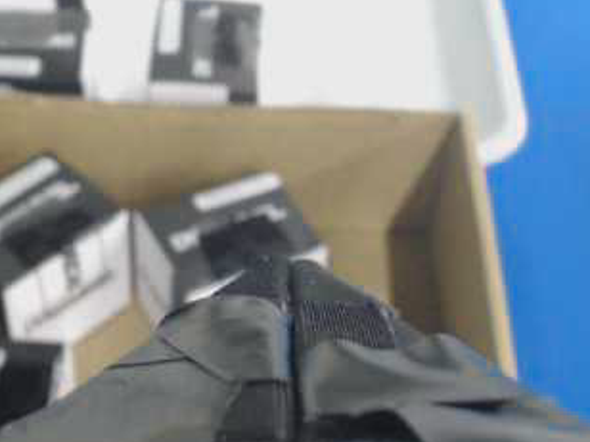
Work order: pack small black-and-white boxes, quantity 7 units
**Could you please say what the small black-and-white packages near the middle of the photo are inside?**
They are inside a brown cardboard box.

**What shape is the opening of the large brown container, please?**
It looks rectangular.

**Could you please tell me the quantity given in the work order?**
7 units

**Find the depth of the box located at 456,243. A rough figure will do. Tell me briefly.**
Close to 451 millimetres.

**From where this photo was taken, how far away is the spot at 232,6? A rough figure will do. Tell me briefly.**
About 507 millimetres.

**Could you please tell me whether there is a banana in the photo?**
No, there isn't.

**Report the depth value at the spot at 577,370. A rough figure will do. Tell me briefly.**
About 456 millimetres.

